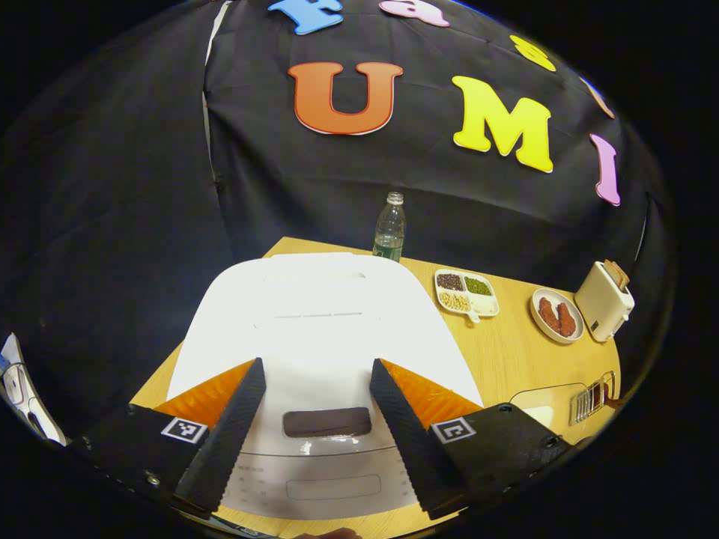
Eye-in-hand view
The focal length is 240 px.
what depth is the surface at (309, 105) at About 493 millimeters.
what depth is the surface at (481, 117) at About 456 millimeters.
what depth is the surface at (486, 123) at About 471 millimeters.
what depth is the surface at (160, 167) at About 425 millimeters.
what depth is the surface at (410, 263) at About 631 millimeters.
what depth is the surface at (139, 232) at About 442 millimeters.
